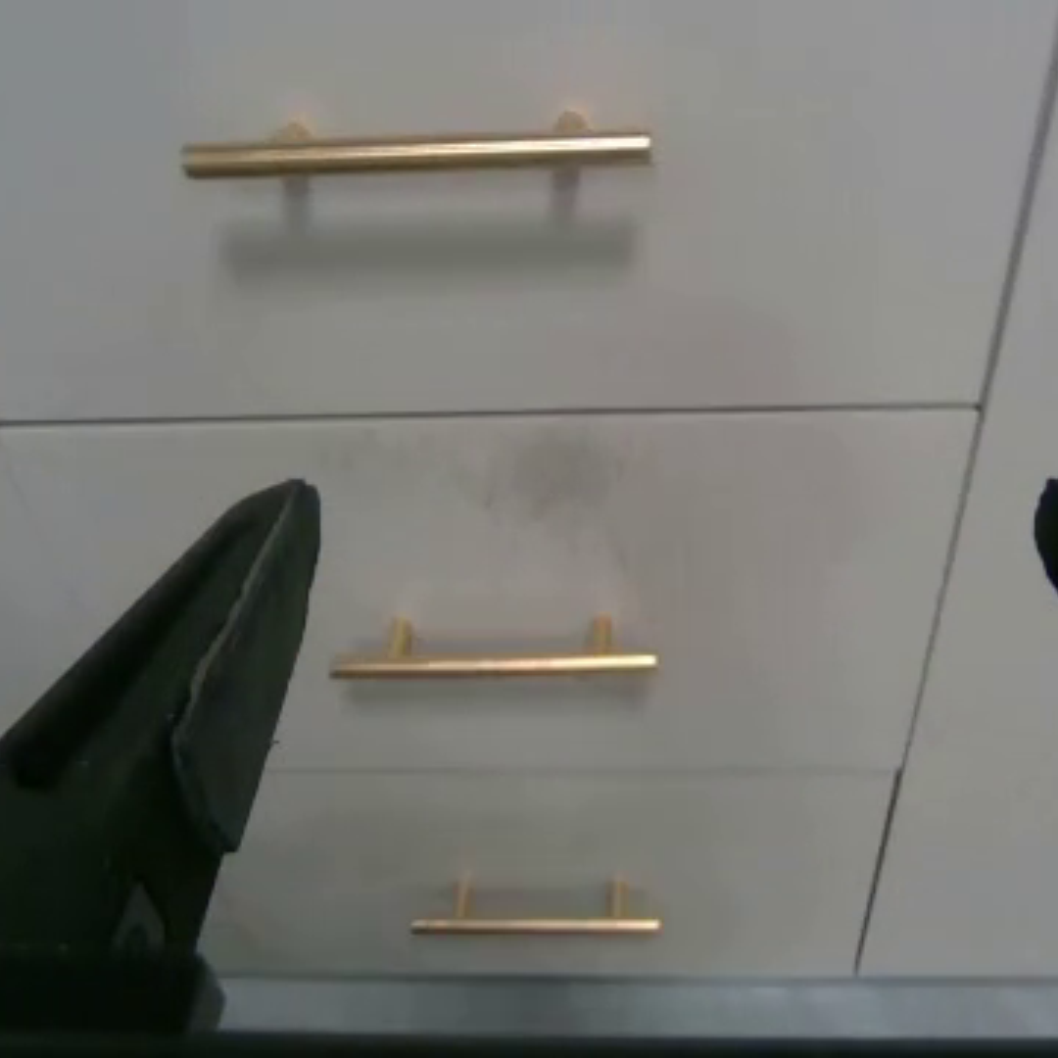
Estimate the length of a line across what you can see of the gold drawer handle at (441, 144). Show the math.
Actual size ≈ 15.0 cm
Edges: (183, 152), (650, 138)
Size in pixels = √((650 - 183)² + (152 - 138)²) = 467 px
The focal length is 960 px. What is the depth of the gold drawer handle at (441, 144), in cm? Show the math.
Distance = focal length × actual size / size in pixels = 960 × 15.0 / 467 = 30.8 cm
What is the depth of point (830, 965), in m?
0.73
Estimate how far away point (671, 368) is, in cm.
38.4
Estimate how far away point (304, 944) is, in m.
0.74
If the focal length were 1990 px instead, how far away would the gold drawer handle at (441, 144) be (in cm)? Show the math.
Distance = focal length × actual size / size in pixels = 1990 × 15.0 / 467 = 63.9 cm
